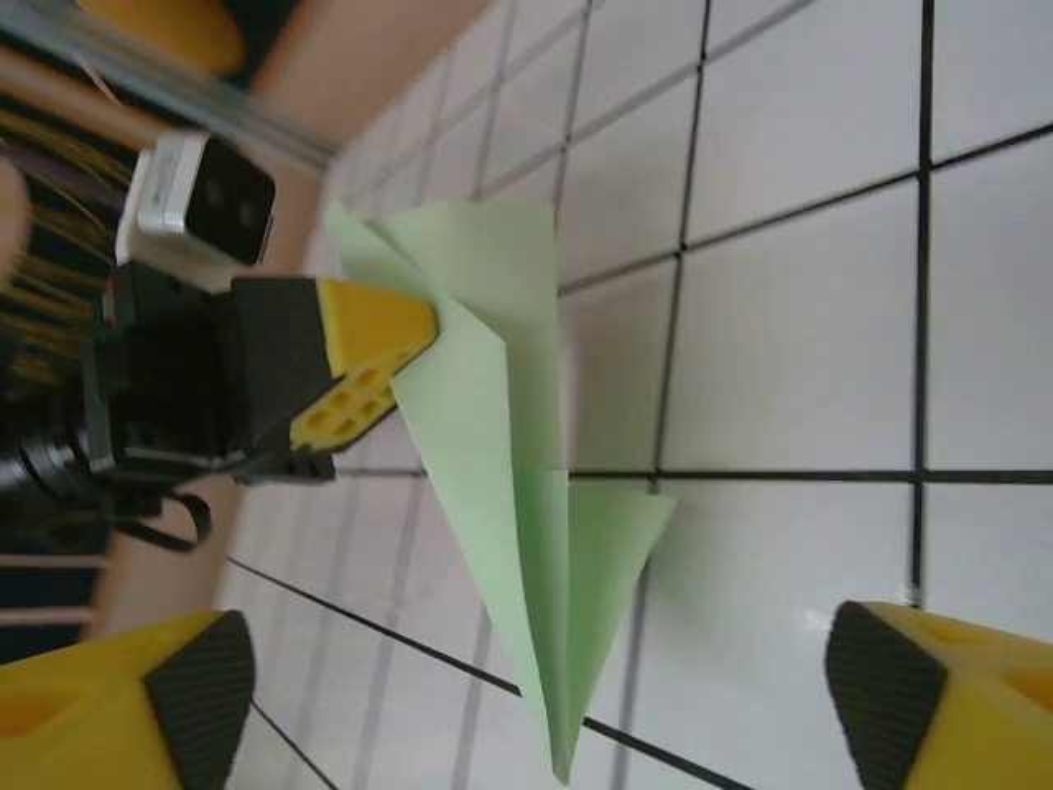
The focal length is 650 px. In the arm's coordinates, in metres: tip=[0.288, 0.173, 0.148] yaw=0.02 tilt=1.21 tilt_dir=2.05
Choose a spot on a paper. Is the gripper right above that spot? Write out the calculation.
Paper: pixel (553, 550)
Spot straight below the gripper: (947, 696)
Offset right in the picture ~ -0.073 m
Offset up in the picture ~ 0.044 m
Picture right, in the arm's axes = (cos(yaw), sin(yaw)) = (cos(0.02), sin(0.02)) = (1.000, 0.020)
Picture up, in the arm's axes = (-sin(yaw), cos(yaw)) = (-0.020, 1.000)
Move = offset right * picture right + offset up * picture up = -0.073 * (1.000, 0.020) + 0.044 * (-0.020, 1.000) = (-0.074, 0.043) m
New position = tip + move = (0.288, 0.173) + (-0.074, 0.043) = (0.214, 0.216) m
Length of the move = sqrt((-0.074)**2 + 0.043**2) = 0.086 m
Lined up (within 0.02 m)? 0.086 >= 0.02, so no
